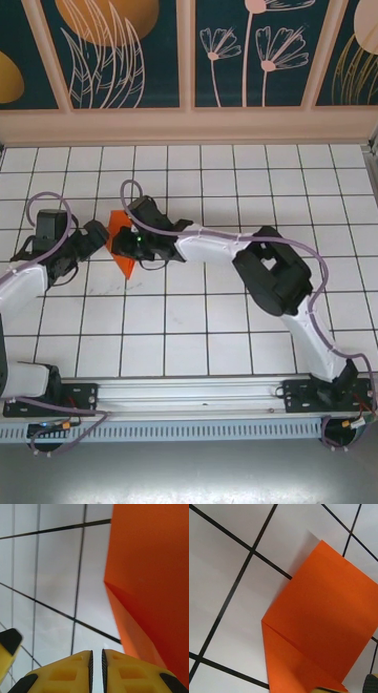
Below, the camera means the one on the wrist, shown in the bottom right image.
* **the paper @ (330, 618) left/right of gripper:** right
* **forward distance from the fingertips along the gripper's axis to the paper @ (330, 618):** 0.12 meters
